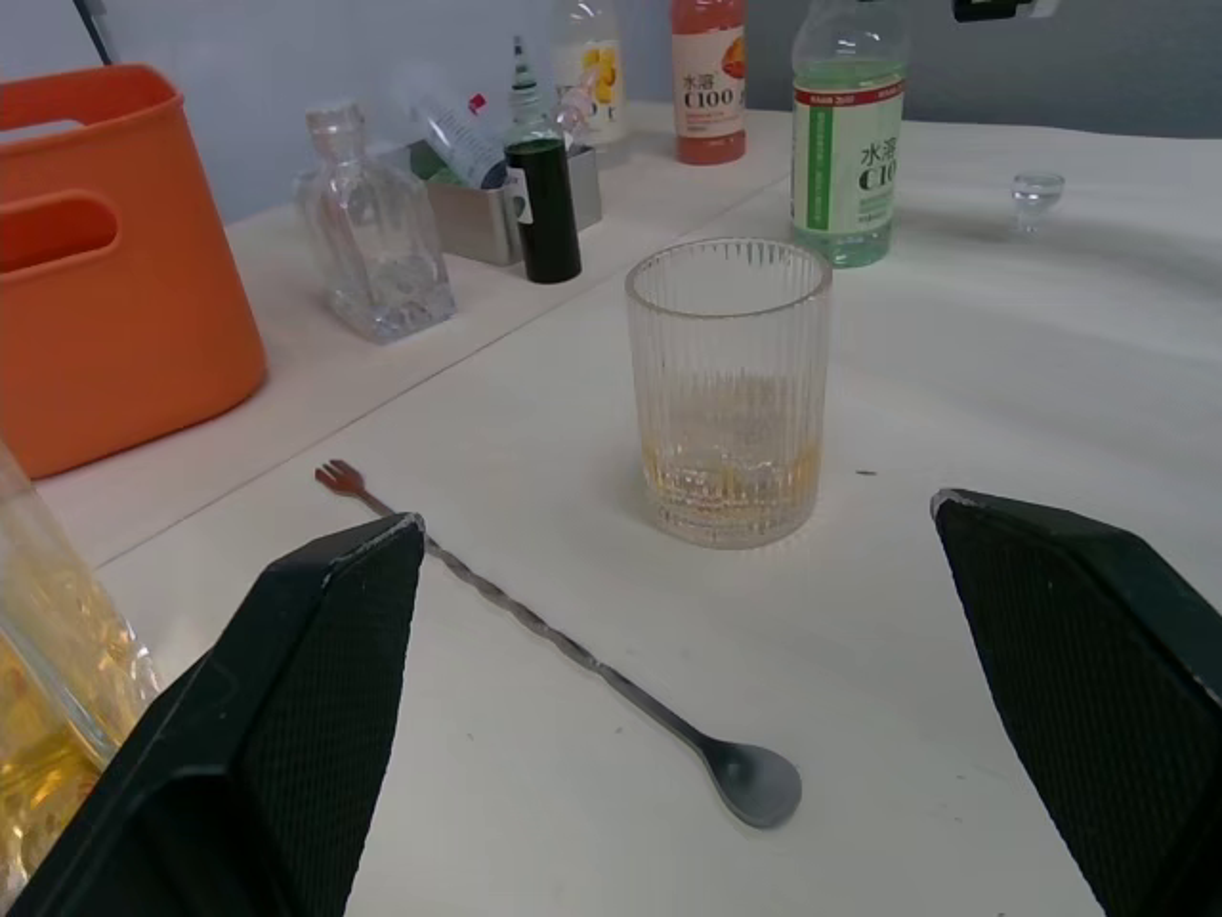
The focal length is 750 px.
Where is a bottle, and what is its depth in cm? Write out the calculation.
Pixel: (850, 48)
Edges: (796, 132), (899, 134)
Size in the image = √((899 - 796)² + (134 - 132)²) = 103 px
Actual size ≈ 5.7 cm
Depth = focal length × actual size / size in the image = 750 × 5.7 / 103 = 41.5 cm
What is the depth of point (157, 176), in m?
0.33
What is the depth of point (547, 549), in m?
0.29
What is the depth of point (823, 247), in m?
0.45
